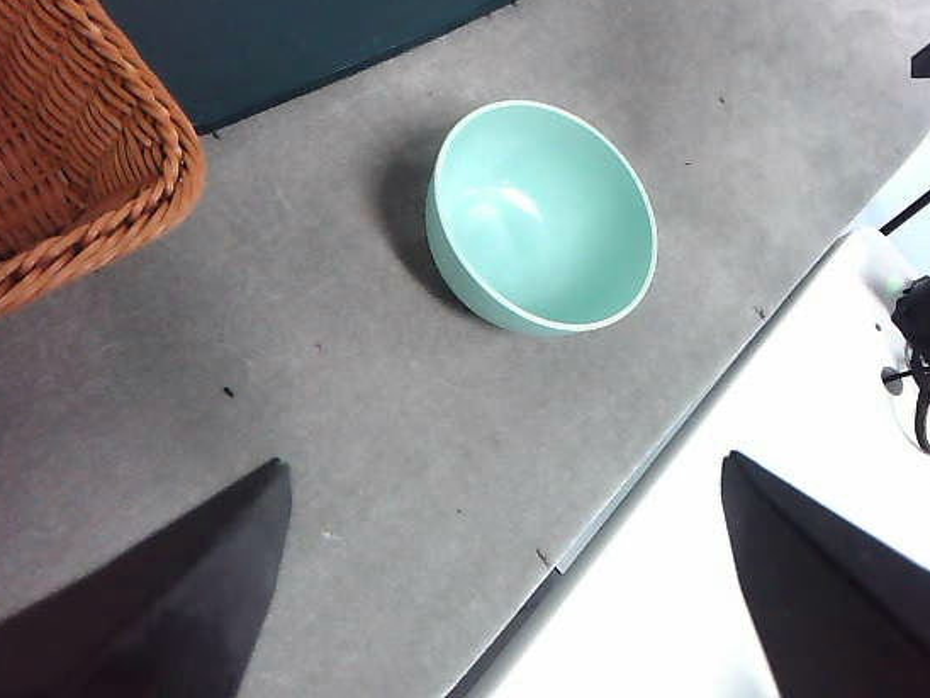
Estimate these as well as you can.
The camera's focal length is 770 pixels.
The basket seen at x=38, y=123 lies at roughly 30.8 centimetres from the camera.
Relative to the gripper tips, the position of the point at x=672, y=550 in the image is lower.
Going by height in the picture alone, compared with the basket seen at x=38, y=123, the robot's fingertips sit lower.
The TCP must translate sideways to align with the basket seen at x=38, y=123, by 18.8 centimetres left.
